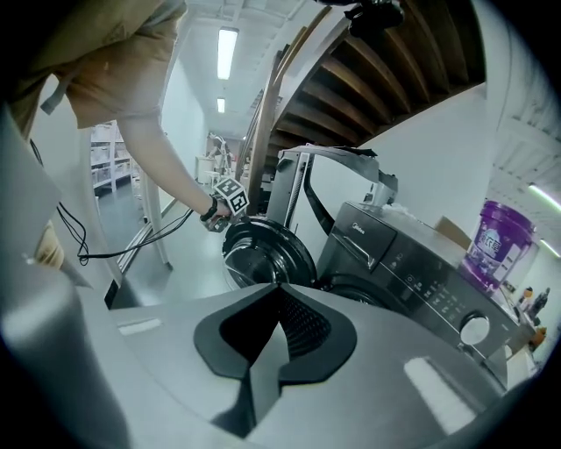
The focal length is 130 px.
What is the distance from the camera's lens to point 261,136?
1368mm

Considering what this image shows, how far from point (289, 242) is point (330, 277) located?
0.199 m

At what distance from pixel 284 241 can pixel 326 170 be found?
434 millimetres

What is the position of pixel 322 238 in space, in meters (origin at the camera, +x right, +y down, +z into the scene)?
(0.226, 0.107, 0.717)

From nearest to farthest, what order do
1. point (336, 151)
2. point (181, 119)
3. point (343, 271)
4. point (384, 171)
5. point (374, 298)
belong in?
point (374, 298) → point (343, 271) → point (336, 151) → point (384, 171) → point (181, 119)

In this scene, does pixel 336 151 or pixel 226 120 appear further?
pixel 226 120

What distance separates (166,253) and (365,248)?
128.6 cm

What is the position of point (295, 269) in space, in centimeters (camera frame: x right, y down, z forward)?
(5.5, 19.3, 49.2)

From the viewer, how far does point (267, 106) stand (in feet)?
3.969

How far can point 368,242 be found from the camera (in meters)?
0.322

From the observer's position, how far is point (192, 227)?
1.501m

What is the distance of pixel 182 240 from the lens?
1.229 meters

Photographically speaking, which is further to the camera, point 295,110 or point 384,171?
point 384,171

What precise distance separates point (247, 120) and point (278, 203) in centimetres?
411.0

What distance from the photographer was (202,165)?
3.084 metres

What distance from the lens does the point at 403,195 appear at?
115.3 centimetres

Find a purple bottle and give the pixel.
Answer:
(498, 238)

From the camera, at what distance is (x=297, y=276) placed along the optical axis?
1.610 feet
